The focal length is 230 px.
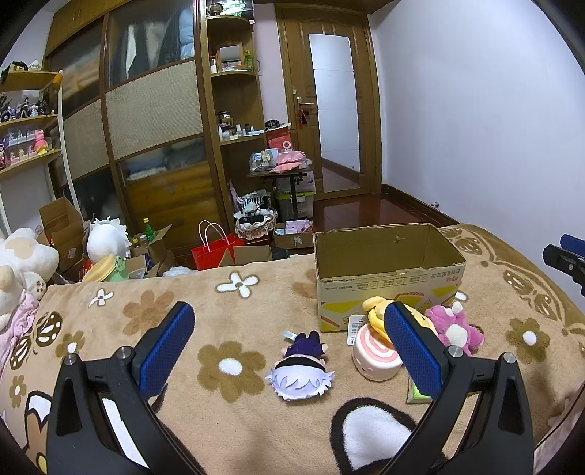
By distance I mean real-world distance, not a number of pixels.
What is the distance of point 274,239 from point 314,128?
1.131 m

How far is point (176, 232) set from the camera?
142.9cm

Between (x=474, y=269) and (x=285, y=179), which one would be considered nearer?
(x=474, y=269)

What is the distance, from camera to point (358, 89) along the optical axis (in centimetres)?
172.0

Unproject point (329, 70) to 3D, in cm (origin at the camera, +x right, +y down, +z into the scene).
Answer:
(37.0, -155.7, 163.4)

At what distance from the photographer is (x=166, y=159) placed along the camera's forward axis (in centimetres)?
125.2

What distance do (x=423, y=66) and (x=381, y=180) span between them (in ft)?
4.243

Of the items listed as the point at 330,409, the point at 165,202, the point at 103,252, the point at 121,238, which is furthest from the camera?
the point at 165,202

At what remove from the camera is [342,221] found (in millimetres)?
1763

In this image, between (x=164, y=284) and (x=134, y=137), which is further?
(x=134, y=137)

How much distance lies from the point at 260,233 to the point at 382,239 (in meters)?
1.005

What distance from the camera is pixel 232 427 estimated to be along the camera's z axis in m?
0.206

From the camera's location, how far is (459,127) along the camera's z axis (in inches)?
42.08

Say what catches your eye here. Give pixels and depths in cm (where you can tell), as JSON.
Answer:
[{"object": "white-haired doll plush", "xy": [300, 373], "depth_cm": 23.7}, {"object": "red bag", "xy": [216, 252], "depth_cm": 92.7}, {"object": "yellow dog plush", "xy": [377, 311], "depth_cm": 26.4}, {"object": "pink bear plush", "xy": [453, 329], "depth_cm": 23.9}, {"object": "pink swirl roll plush", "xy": [373, 358], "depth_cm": 23.9}, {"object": "open cardboard box", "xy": [388, 270]}]

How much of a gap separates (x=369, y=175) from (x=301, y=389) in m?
2.237

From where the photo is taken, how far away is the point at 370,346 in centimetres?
25.6

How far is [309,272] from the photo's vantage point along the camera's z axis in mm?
490

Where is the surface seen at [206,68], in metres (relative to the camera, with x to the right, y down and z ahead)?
(-0.480, -0.978, 0.958)
